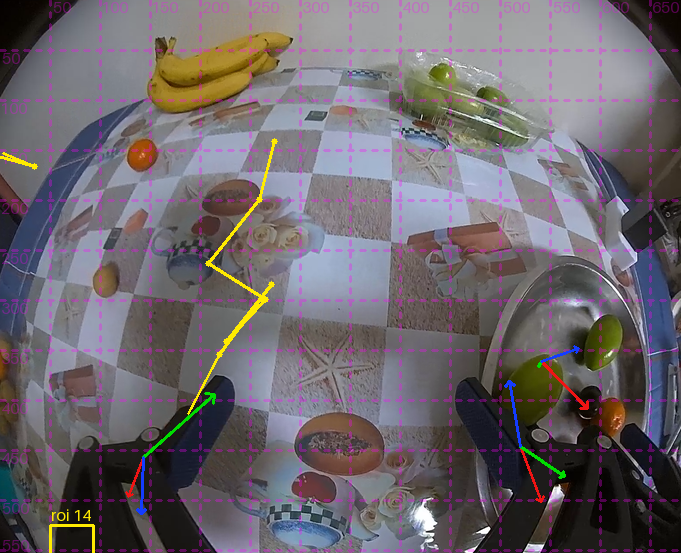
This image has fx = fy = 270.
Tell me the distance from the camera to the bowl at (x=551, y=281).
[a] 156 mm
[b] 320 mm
[a] 156 mm
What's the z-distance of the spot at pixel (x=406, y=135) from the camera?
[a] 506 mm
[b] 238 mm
[b] 238 mm
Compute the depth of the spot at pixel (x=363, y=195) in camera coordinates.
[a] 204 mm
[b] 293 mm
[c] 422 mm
[a] 204 mm
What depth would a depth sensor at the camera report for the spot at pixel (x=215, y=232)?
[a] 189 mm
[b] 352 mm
[a] 189 mm
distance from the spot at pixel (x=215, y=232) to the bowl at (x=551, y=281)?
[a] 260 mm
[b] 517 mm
[a] 260 mm
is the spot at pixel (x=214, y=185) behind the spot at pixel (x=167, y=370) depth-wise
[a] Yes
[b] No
[a] Yes
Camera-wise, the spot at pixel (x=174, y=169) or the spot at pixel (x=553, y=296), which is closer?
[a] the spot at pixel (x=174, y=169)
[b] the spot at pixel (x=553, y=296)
[b] the spot at pixel (x=553, y=296)
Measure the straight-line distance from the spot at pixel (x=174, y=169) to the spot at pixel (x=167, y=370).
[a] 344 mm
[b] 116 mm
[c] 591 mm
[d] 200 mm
[d] 200 mm
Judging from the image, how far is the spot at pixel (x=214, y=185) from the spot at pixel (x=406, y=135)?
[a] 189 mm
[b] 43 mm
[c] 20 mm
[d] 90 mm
[a] 189 mm
